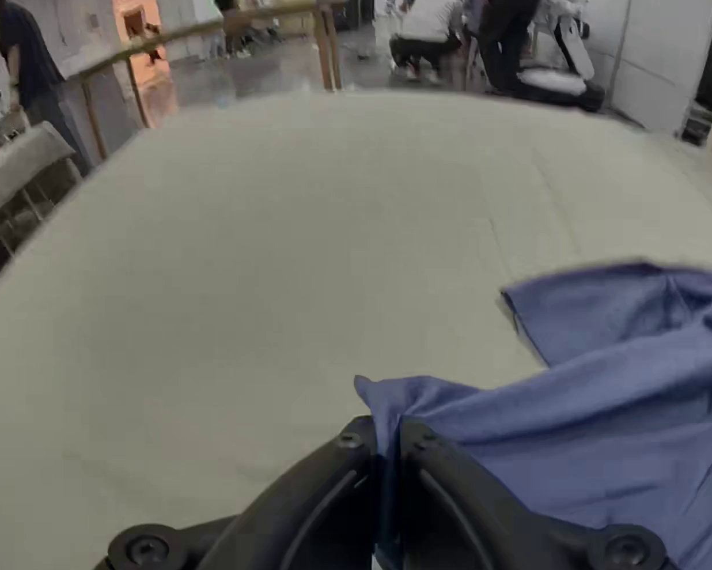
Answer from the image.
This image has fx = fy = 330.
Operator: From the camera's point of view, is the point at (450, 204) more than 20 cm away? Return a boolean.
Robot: true
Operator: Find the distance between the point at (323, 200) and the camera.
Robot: 43.2 cm
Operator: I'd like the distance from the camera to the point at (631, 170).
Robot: 49.1 cm
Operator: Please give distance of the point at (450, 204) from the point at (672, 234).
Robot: 38.2 cm
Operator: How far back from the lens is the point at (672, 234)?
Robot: 35.0 cm
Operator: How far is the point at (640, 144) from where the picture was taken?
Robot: 61.1 cm
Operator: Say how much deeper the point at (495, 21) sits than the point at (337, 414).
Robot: 138.7 cm
